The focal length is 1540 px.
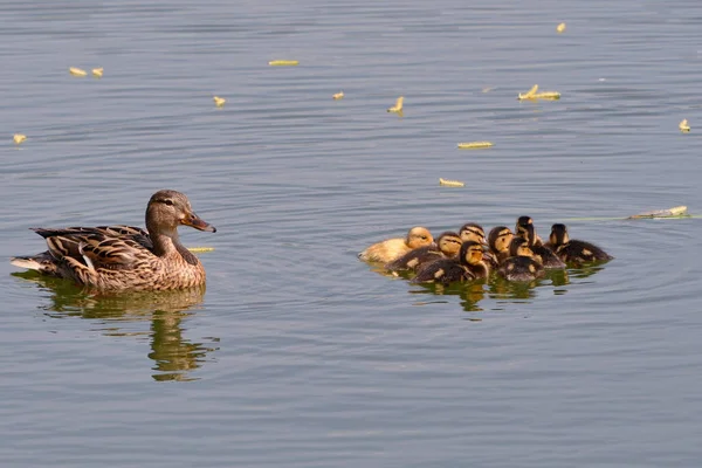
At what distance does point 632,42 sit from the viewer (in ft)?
73.4

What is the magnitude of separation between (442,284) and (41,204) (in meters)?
4.37

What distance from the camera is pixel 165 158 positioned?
16.2m

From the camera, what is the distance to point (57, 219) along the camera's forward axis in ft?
45.0

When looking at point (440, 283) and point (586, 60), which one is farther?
point (586, 60)

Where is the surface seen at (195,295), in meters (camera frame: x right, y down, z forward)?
(-1.20, 0.48, 11.91)

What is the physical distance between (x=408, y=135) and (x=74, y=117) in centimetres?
417

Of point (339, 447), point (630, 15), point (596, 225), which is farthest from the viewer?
point (630, 15)

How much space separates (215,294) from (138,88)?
8871 millimetres

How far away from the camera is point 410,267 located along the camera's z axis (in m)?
12.2

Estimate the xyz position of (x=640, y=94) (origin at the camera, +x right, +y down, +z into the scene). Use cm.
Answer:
(351, -170, 1864)

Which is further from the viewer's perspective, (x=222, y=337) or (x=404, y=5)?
(x=404, y=5)

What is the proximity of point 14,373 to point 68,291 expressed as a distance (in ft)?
8.51

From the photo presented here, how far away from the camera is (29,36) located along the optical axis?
24.8 m

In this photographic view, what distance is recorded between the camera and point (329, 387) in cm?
923

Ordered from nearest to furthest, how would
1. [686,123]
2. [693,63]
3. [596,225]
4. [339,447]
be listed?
[339,447], [596,225], [686,123], [693,63]

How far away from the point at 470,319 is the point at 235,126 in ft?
24.7

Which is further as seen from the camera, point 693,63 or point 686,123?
point 693,63

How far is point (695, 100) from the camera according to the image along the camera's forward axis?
1822 cm

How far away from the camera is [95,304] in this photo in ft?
38.9

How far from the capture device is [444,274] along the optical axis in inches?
464

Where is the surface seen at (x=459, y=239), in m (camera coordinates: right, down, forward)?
(0.87, 0.04, 12.40)

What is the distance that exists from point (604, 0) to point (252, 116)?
10.6m
